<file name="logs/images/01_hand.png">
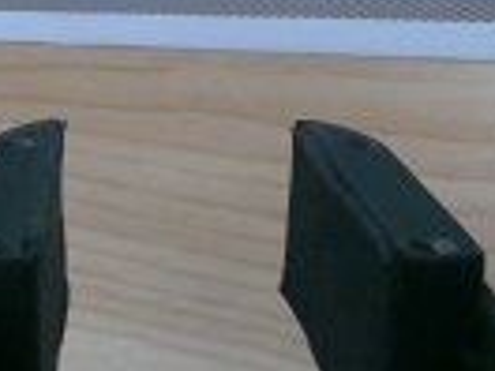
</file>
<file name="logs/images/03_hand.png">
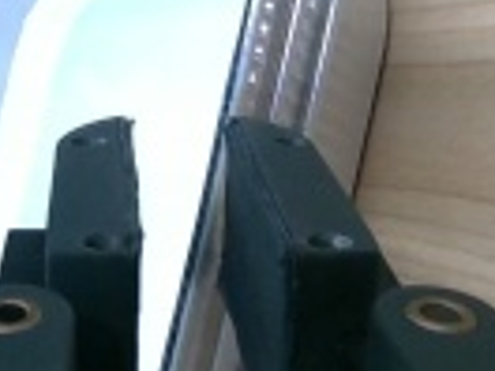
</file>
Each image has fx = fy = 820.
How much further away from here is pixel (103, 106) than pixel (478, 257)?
7.3 cm

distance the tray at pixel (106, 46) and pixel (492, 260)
11.5 cm

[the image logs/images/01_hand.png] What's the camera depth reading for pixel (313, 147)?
9.7 cm

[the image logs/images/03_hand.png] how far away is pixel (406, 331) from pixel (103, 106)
13.3 cm

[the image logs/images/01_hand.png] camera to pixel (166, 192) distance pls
20.2 cm

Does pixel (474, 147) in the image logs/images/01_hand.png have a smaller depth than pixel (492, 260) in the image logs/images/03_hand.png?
no

